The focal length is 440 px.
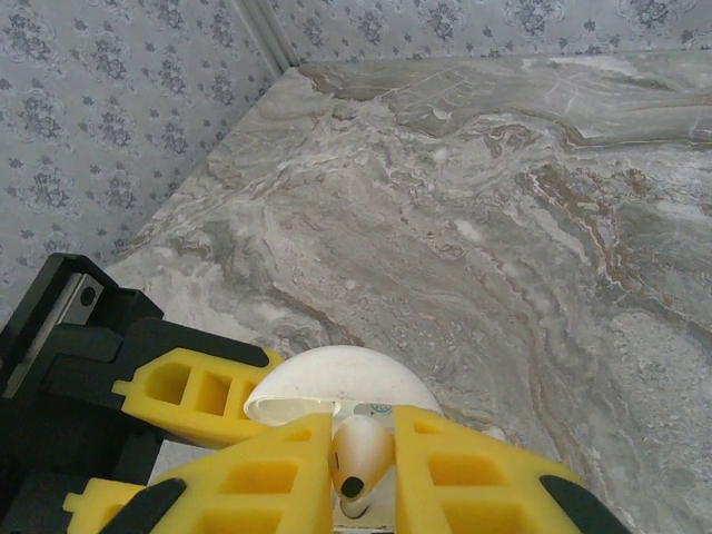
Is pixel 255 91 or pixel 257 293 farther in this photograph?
pixel 255 91

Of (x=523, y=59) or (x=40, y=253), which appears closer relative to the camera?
(x=523, y=59)

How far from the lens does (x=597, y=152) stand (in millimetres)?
377

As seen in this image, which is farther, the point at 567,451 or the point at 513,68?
the point at 513,68

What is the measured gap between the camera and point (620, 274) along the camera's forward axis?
1.006 feet

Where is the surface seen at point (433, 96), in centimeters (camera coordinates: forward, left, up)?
(52.1, -9.1, 20.6)

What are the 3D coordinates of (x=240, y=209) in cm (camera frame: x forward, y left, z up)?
(53.1, 14.3, 7.1)

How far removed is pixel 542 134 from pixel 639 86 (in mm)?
98

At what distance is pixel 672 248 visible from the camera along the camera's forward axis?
0.30m

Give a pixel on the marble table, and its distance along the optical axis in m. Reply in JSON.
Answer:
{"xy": [534, 221], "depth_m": 0.361}

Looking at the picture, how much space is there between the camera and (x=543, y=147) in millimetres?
405

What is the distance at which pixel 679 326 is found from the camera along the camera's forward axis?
0.27 meters

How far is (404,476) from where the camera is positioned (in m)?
0.07

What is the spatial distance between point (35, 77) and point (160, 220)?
0.700 feet

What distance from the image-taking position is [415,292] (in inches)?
14.35

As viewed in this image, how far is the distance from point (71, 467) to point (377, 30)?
644 millimetres

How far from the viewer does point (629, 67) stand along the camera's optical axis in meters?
0.42
